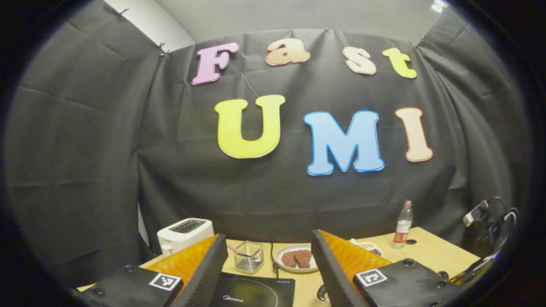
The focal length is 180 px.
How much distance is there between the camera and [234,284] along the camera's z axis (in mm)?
346

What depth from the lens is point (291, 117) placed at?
2.762ft

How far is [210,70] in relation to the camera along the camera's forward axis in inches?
37.09

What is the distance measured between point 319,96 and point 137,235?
1.316 metres

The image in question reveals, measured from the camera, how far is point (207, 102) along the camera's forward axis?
894mm

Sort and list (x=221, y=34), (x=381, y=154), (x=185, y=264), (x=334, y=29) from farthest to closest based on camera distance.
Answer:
1. (x=221, y=34)
2. (x=334, y=29)
3. (x=381, y=154)
4. (x=185, y=264)

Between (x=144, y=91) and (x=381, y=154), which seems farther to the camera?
(x=144, y=91)

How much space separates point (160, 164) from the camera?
0.841 meters

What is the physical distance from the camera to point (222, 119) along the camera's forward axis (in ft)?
2.820

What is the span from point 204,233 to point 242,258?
0.592 feet

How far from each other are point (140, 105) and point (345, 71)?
4.183 ft

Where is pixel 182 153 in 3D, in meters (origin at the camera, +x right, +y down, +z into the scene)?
(-0.480, -0.004, 0.850)

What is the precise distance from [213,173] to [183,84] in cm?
67.4

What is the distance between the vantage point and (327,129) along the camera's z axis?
2.666 feet

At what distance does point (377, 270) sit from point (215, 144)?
0.863 meters

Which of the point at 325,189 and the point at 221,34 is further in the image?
the point at 221,34

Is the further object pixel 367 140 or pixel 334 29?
pixel 334 29

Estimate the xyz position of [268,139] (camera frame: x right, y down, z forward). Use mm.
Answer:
(-21, -73, 832)

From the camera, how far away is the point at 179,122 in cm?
88.7

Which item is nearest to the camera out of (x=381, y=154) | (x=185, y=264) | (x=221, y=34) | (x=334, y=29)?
(x=185, y=264)

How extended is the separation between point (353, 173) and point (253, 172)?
18.64 inches

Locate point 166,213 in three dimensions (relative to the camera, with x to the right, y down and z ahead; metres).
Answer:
(-0.602, 0.382, 0.818)

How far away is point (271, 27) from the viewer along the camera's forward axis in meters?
1.801
